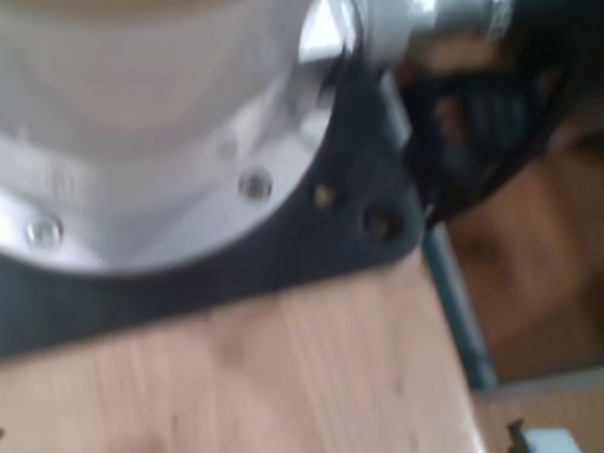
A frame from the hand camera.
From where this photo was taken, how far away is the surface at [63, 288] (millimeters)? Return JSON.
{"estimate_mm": 209}
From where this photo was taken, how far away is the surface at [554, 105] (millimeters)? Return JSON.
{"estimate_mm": 362}
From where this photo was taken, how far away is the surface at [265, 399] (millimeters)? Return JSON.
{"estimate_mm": 231}
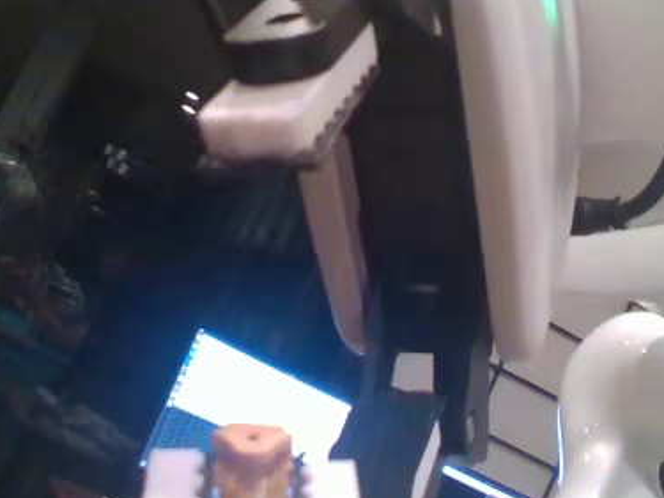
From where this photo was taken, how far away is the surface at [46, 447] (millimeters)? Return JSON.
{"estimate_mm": 3026}
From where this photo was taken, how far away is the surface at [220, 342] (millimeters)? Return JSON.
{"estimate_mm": 2543}
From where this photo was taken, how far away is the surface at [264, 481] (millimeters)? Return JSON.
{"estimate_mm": 124}
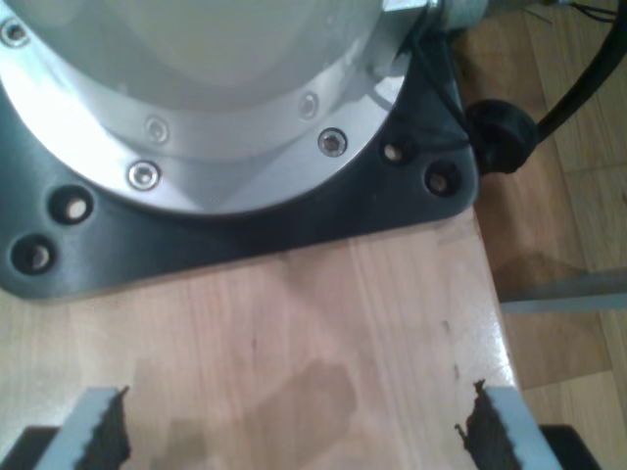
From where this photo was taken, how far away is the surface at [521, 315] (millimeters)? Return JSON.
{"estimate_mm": 1017}
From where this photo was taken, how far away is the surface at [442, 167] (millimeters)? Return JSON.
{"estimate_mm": 192}
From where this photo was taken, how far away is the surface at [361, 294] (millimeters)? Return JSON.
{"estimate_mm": 188}
